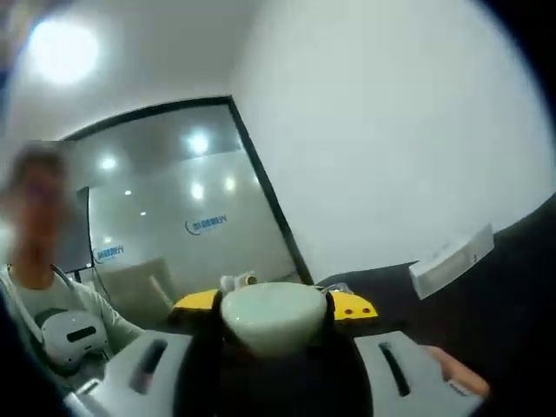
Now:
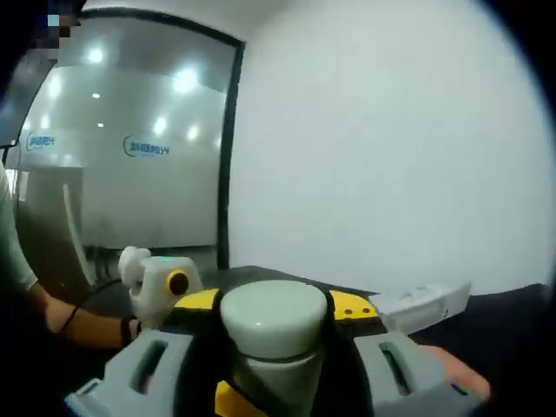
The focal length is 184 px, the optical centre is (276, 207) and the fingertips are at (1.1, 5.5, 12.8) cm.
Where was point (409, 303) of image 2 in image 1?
[435, 263]
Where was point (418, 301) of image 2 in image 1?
[442, 258]
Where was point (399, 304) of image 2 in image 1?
[428, 266]
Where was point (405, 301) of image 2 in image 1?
[433, 262]
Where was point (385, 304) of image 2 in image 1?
[419, 269]
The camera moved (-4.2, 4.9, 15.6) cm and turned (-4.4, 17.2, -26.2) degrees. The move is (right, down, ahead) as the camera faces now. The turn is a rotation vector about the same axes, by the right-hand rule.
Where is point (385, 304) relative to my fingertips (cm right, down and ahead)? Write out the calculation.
In image 1: (419, 269)
Lens distortion: too large to triangulate
Estimated depth ≈ 23.2 cm
Right of the camera ≈ 17.9 cm
Down from the camera ≈ 16.0 cm
From the fingertips = (right, down, depth) - fingertips = (17.9, 16.0, 23.2) - (1.1, 5.5, 12.8) = (16.8, 10.5, 10.4) cm
Would closing now pinch that exact spot? no
